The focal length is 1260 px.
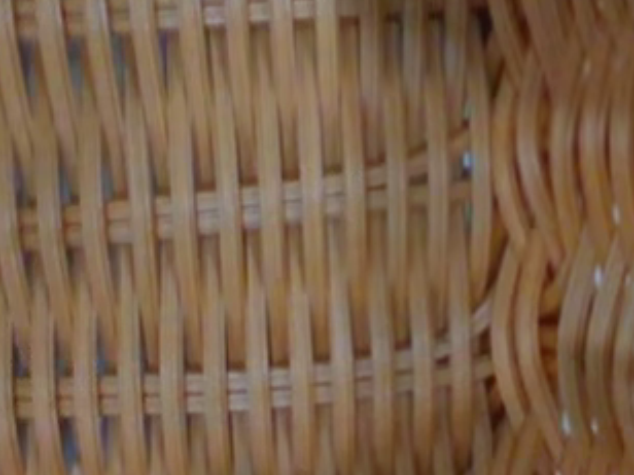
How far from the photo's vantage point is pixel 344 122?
0.572ft

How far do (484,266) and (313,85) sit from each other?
3.5 centimetres

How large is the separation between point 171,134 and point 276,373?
0.121ft

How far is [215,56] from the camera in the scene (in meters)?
0.175

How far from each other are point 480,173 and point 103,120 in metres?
0.053

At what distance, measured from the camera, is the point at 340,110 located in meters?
0.174

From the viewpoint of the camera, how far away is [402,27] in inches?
6.76

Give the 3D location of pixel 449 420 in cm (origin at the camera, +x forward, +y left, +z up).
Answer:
(18.0, -1.9, -2.6)

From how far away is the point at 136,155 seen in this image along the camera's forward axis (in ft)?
0.585

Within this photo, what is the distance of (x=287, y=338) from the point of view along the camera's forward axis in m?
0.180

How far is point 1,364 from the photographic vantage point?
0.186m

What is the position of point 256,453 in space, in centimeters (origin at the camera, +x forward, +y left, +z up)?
(18.3, 0.9, -3.2)

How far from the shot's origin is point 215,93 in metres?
0.176

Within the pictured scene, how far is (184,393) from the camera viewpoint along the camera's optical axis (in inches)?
7.23

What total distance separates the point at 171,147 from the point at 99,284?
2.3 centimetres

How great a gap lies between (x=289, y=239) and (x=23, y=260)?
3.9cm

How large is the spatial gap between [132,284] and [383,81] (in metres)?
0.046

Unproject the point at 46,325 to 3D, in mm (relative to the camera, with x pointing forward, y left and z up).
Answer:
(185, 39, -13)
